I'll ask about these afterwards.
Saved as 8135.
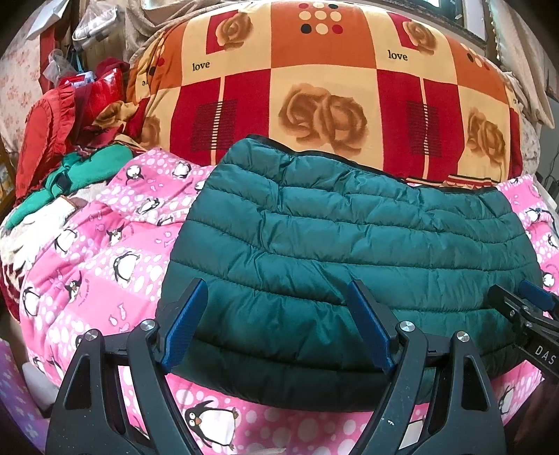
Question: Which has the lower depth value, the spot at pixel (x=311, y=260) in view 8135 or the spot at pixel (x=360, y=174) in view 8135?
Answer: The spot at pixel (x=311, y=260) in view 8135

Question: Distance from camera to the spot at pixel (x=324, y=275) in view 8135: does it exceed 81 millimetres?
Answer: Yes

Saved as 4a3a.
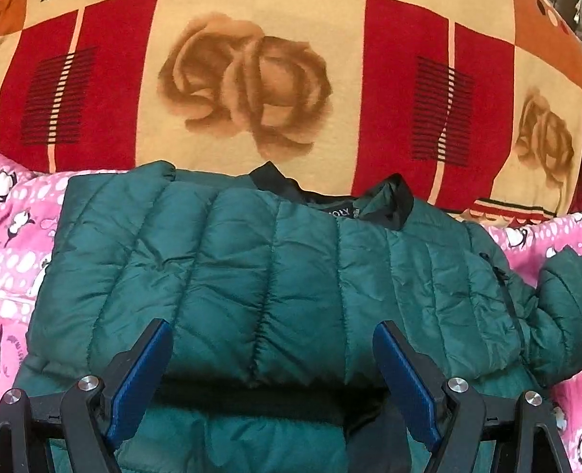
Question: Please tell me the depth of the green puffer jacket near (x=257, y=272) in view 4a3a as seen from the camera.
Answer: 186 millimetres

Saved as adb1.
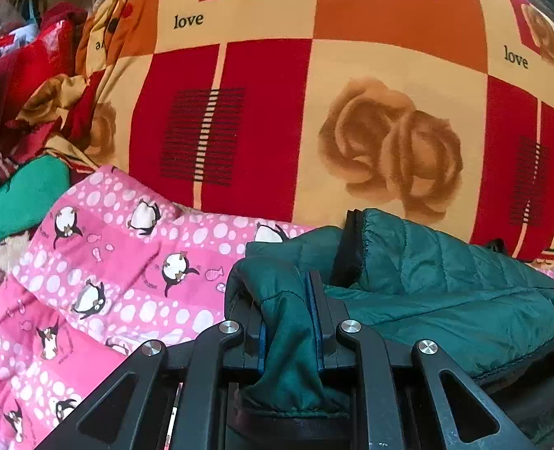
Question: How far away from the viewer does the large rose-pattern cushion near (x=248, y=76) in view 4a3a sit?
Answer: 301 millimetres

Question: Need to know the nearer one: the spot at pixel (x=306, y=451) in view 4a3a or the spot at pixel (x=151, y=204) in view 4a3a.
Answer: The spot at pixel (x=306, y=451) in view 4a3a

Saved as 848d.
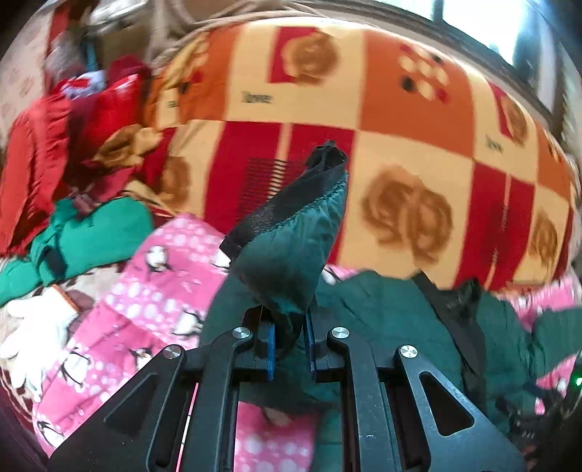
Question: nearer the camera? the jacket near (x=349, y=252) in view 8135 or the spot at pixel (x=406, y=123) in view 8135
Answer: The jacket near (x=349, y=252) in view 8135

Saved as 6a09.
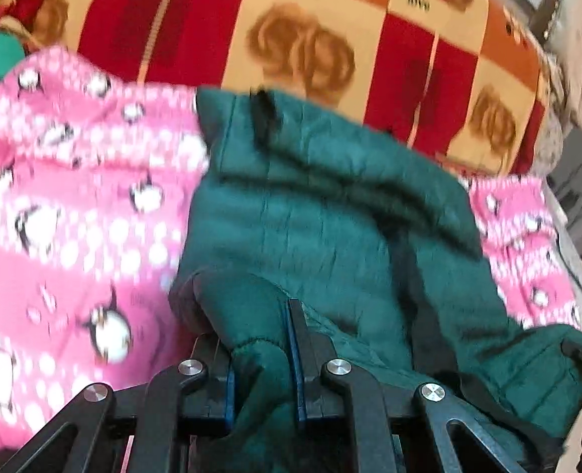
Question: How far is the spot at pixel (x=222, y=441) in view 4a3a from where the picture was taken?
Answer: 127 millimetres

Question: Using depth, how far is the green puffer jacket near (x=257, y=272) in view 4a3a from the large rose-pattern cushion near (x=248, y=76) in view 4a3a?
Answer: 238 millimetres

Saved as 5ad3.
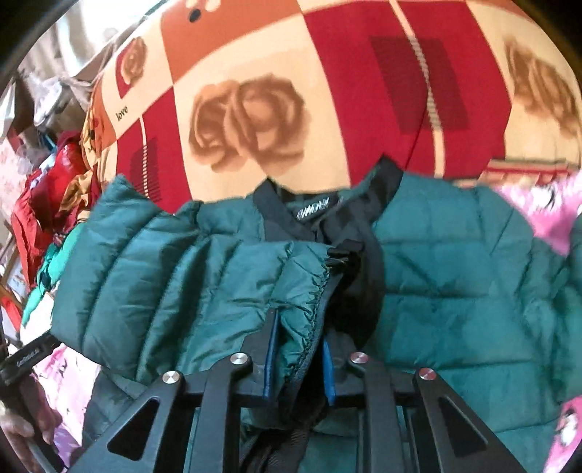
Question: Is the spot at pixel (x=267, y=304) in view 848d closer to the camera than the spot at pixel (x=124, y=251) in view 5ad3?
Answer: Yes

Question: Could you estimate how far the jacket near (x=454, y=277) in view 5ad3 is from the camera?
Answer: 141 millimetres

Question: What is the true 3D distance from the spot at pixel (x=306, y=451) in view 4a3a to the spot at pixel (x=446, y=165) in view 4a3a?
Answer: 372 millimetres

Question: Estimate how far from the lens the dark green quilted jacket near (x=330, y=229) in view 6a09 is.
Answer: 319 millimetres

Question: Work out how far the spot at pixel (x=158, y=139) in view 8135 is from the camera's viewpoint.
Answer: 497 millimetres

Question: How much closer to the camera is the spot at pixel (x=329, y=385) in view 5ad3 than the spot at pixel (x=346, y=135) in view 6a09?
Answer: 316 millimetres

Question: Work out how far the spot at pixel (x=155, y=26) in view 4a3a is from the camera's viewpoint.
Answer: 271 millimetres

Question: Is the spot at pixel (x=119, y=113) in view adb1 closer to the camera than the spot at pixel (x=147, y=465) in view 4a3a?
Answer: No

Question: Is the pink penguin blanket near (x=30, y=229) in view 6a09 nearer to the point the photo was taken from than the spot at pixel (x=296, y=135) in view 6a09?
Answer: Yes

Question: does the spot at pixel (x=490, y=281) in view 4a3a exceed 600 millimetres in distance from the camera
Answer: No

